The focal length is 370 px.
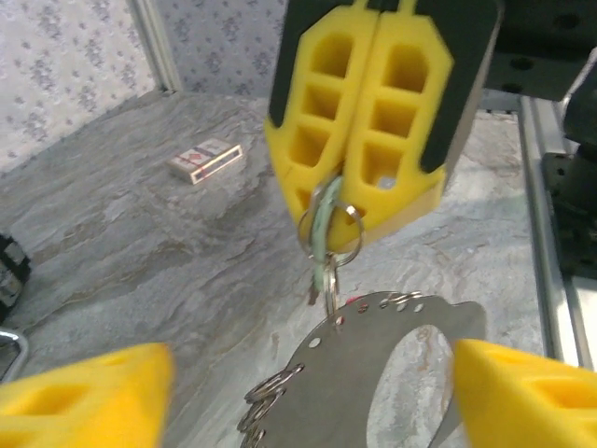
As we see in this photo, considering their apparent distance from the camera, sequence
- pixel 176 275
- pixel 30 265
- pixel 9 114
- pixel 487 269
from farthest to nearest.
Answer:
1. pixel 9 114
2. pixel 30 265
3. pixel 176 275
4. pixel 487 269

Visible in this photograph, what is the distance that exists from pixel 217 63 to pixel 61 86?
0.301 meters

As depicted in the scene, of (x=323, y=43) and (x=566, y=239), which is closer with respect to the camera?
(x=323, y=43)

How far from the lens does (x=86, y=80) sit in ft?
2.206

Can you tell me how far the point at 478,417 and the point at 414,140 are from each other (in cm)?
6.5

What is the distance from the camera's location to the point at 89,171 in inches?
21.29

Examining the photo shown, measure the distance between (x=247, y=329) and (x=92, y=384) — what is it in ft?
0.807

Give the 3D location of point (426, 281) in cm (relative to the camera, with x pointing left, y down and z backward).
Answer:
(-11.2, 5.1, -33.0)

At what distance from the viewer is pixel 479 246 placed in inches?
14.00

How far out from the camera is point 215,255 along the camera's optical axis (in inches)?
15.02

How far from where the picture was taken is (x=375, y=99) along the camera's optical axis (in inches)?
3.52

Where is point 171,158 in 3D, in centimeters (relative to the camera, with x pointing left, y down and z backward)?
(19.7, -9.9, -54.4)

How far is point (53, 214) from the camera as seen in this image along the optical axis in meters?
0.465

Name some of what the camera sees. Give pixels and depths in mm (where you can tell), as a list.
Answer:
- keyring (271, 383)
- key (322, 238): 100 mm

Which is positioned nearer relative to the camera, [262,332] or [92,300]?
[262,332]

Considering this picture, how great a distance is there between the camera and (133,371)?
79mm

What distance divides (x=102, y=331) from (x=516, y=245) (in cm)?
39.3

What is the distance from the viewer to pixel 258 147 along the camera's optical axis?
54.2cm
